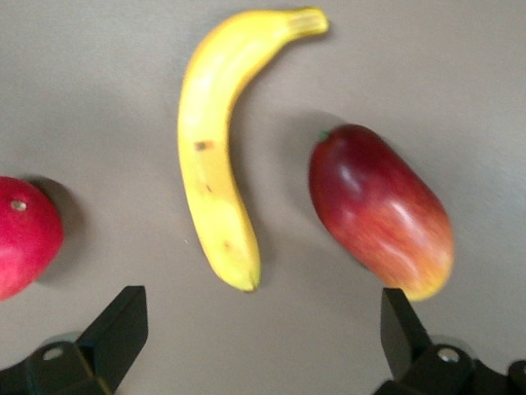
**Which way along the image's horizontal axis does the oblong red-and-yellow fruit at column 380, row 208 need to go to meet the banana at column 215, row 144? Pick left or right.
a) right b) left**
b)

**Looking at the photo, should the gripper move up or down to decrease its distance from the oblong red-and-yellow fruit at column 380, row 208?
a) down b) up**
b)

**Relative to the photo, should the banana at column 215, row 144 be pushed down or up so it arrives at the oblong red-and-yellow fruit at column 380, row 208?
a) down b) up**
a)

